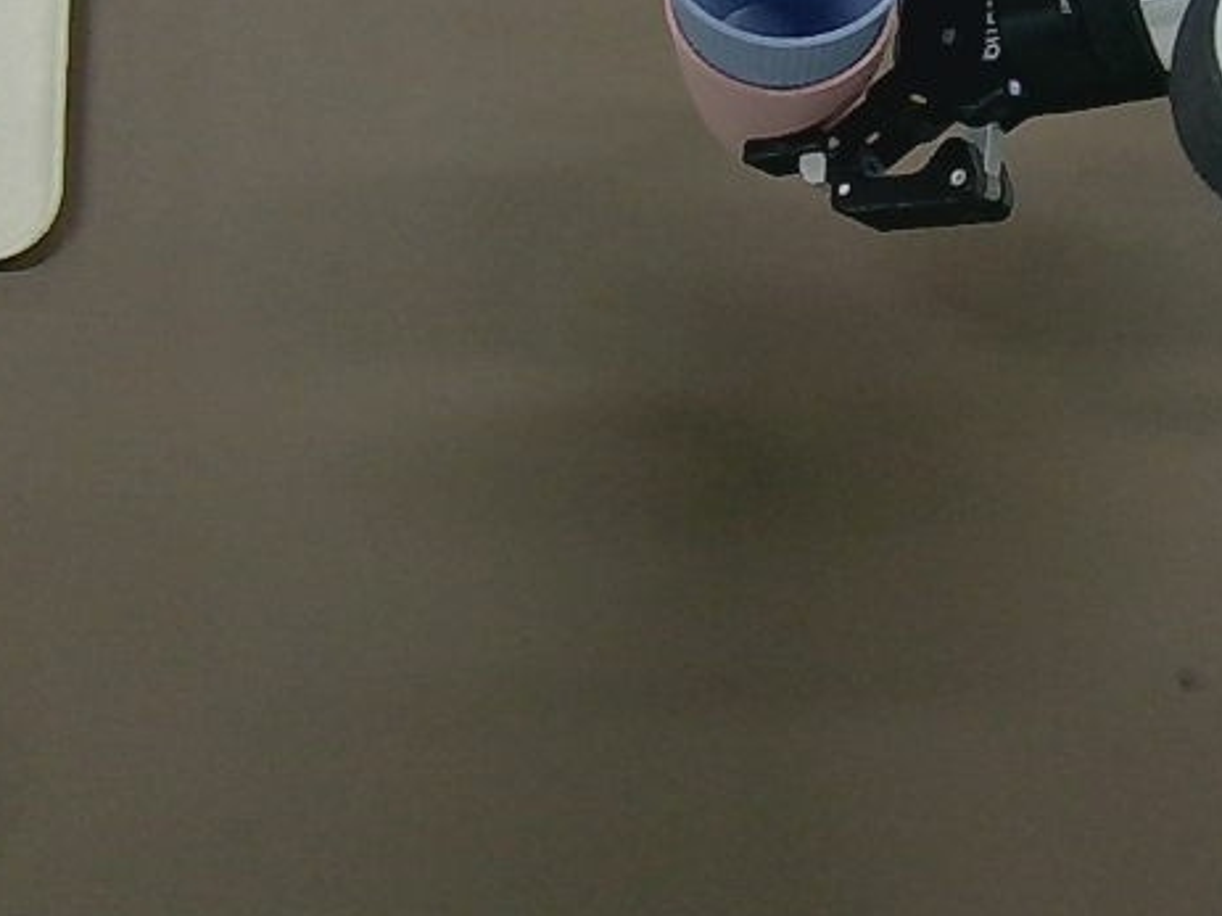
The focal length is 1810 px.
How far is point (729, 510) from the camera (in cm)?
84.4
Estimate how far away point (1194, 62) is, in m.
0.422
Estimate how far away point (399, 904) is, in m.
0.818
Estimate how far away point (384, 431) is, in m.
0.848
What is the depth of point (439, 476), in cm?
84.8
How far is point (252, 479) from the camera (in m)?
0.845
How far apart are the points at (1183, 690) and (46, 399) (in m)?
0.548
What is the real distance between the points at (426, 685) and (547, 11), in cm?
32.2
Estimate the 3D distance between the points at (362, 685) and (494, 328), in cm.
17.5
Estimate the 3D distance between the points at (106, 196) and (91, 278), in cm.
3.9
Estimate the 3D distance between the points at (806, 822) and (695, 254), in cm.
26.6
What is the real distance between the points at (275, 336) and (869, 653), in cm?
31.6
